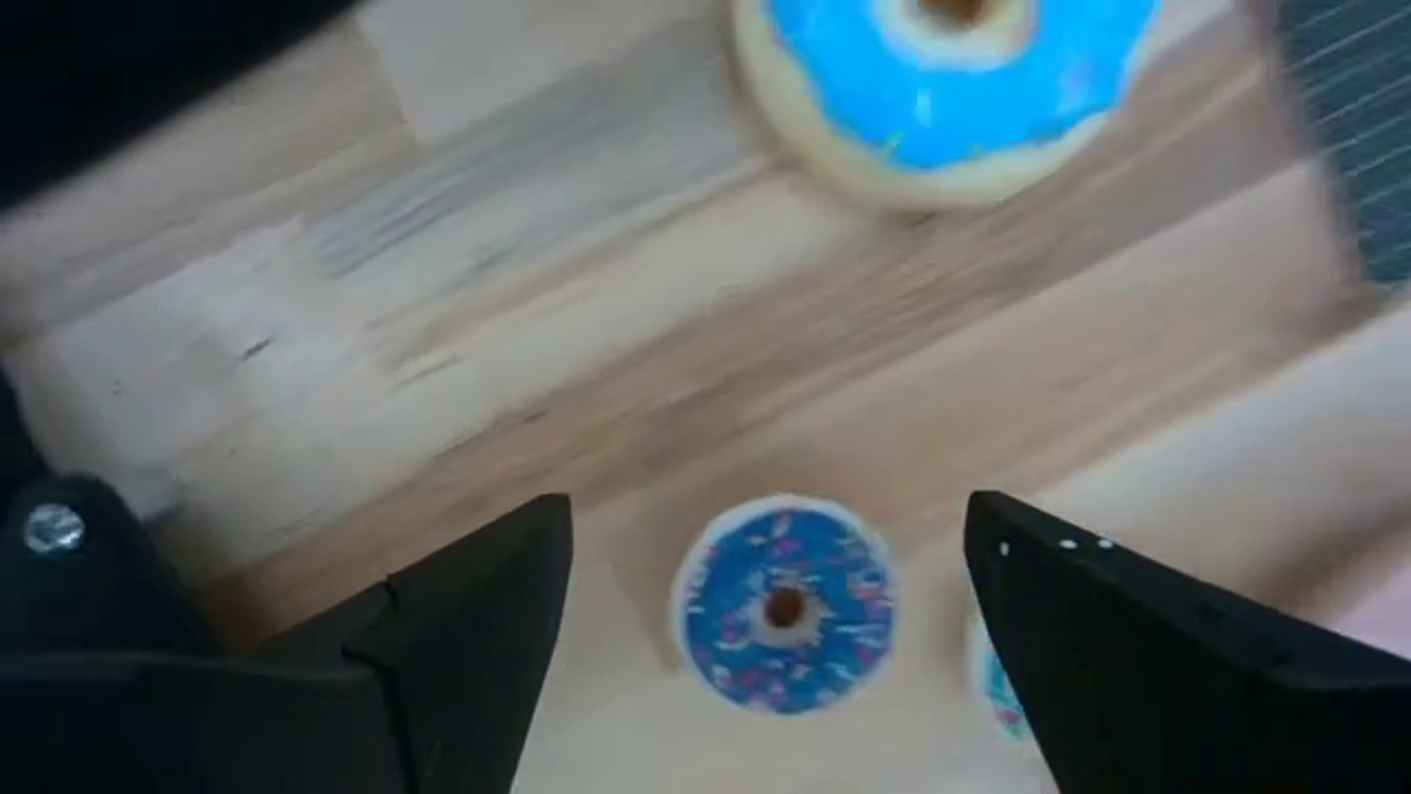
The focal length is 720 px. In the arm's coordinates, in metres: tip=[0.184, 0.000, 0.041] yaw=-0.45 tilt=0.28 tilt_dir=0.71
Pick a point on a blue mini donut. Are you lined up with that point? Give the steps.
Blue mini donut: pixel (790, 548)
Where the gripper would land: (726, 465)
Error right in the picture ≈ 0.012 m
Error up in the picture ≈ -0.015 m
Picture right, in the arm's axes = (cos(yaw), sin(yaw)) = (cos(-0.45), sin(-0.45)) = (0.900, -0.435)
Picture up, in the arm's axes = (-sin(yaw), cos(yaw)) = (0.435, 0.900)
Move = error right · picture right + error up · picture up = 0.012 · (0.900, -0.435) + (-0.015) · (0.435, 0.900) = (0.004, -0.019) m
New position = tip + move = (0.184, 0.000) + (0.004, -0.019) = (0.188, -0.019) m
Distance to move = √(0.004² + (-0.019)²) = 0.019 m
Lined up (within 0.02 m)? 0.019 < 0.02, so yes
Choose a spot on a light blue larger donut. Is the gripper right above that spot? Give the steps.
Light blue larger donut: pixel (938, 113)
Where the gripper would land: (726, 465)
Error right in the picture ≈ 0.035 m
Error up in the picture ≈ 0.072 m
Picture right, in the arm's axes = (cos(yaw), sin(yaw)) = (cos(-0.45), sin(-0.45)) = (0.900, -0.435)
Picture up, in the arm's axes = (-sin(yaw), cos(yaw)) = (0.435, 0.900)
Move = error right · picture right + error up · picture up = 0.035 · (0.900, -0.435) + 0.072 · (0.435, 0.900) = (0.063, 0.050) m
New position = tip + move = (0.184, 0.000) + (0.063, 0.050) = (0.247, 0.050) m
Distance to move = √(0.063² + 0.050²) = 0.080 m
Lined up (within 0.02 m)? 0.080 ≥ 0.02, so no
